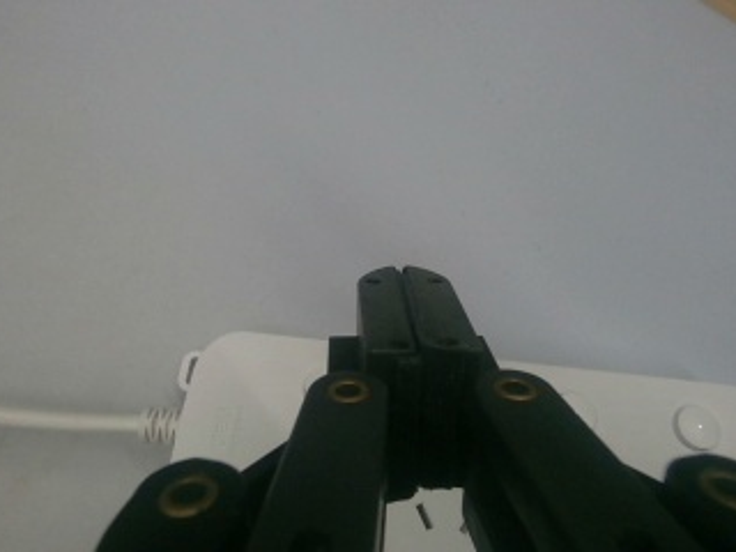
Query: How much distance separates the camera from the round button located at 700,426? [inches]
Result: I'd say 7 inches.
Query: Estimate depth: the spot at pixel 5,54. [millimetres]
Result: Depth: 261 millimetres.
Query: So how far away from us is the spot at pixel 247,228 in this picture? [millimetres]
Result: I'd say 227 millimetres.
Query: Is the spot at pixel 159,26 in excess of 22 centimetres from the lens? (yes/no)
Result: Yes
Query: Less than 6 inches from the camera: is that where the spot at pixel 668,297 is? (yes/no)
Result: No
